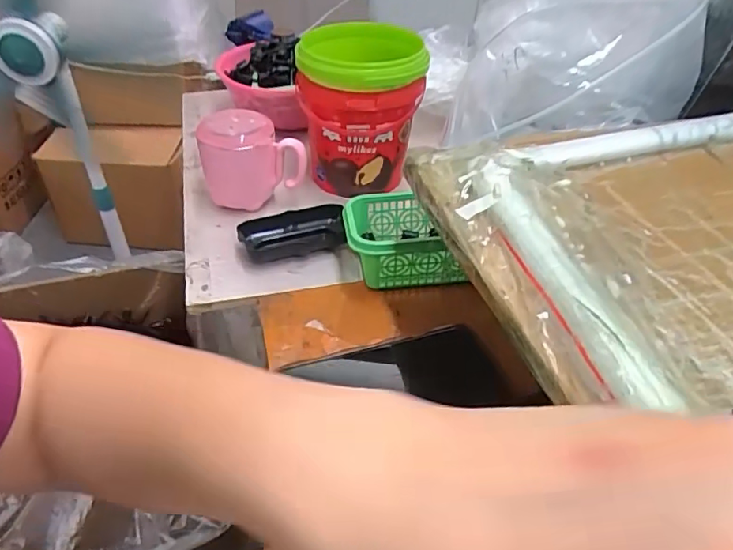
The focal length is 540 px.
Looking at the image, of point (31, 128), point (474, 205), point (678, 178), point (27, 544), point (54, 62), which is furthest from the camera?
point (31, 128)

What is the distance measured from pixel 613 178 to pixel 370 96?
24.1cm

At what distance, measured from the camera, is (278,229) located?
0.54m

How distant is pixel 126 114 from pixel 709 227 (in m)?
1.30

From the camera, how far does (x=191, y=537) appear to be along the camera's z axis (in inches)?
25.28

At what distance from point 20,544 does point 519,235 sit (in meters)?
0.63

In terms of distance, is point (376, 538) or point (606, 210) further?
point (606, 210)

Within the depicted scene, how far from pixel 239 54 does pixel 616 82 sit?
50.3cm

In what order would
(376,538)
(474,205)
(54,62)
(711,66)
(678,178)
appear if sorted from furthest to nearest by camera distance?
(54,62) → (711,66) → (678,178) → (474,205) → (376,538)

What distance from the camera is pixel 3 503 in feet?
2.01

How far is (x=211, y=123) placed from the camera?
0.54 metres

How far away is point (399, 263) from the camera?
18.63 inches

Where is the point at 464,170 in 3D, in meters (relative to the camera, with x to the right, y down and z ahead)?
(0.066, -0.072, 0.376)

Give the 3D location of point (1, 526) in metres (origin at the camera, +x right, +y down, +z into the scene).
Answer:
(-0.417, 0.288, 0.597)

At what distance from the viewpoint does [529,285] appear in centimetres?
29.3

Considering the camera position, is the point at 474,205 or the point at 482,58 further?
the point at 482,58

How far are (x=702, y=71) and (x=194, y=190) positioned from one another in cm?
52.6

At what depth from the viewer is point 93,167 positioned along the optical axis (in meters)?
1.07

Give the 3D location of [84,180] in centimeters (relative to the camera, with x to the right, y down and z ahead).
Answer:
(-94.3, -31.6, 175.7)

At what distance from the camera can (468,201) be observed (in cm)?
35.8

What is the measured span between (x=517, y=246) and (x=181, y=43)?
147.4 cm

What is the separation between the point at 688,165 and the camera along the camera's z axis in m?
0.40

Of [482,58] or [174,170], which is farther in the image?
[174,170]
